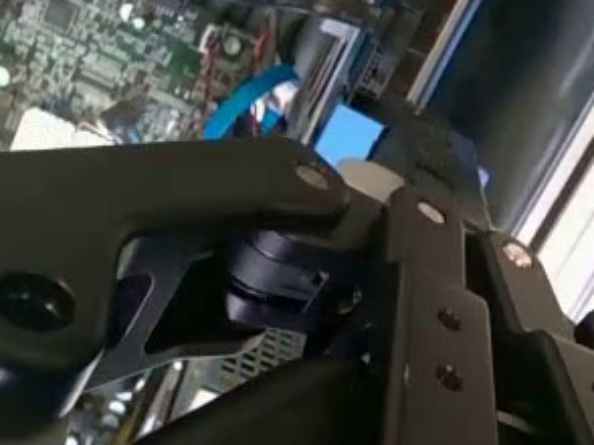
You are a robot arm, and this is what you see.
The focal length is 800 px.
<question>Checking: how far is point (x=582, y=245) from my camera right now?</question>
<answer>Somewhere near 41.1 centimetres.</answer>
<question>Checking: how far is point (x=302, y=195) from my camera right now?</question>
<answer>Somewhere near 11.0 centimetres.</answer>
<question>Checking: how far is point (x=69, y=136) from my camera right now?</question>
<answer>Somewhere near 36.9 centimetres.</answer>
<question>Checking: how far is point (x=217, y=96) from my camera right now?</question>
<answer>Somewhere near 36.4 centimetres.</answer>
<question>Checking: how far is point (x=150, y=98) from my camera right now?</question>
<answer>Somewhere near 36.6 centimetres.</answer>
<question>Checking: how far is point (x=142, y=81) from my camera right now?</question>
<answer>Somewhere near 36.4 centimetres.</answer>
